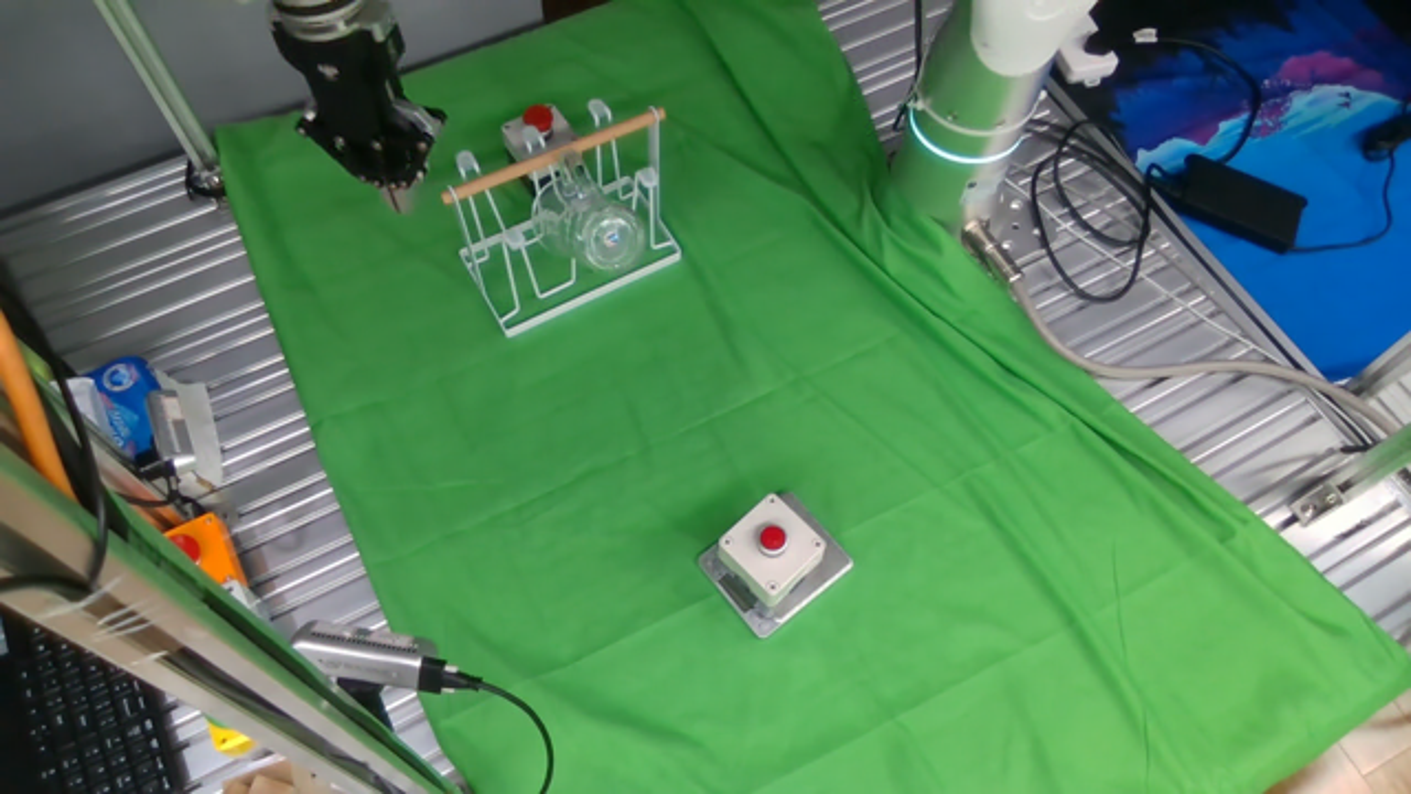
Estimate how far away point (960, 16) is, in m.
0.950
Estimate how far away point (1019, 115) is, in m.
1.031
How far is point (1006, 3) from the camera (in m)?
0.886
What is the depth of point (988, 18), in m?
0.904
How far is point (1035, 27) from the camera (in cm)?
91.5
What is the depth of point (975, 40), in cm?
94.2
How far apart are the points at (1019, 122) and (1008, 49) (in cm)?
12.1
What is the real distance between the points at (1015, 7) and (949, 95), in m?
0.135
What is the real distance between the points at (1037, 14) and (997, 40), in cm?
4.1
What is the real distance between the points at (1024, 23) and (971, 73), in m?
0.080
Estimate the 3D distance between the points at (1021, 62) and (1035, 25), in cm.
4.8
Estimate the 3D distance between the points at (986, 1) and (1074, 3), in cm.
8.1
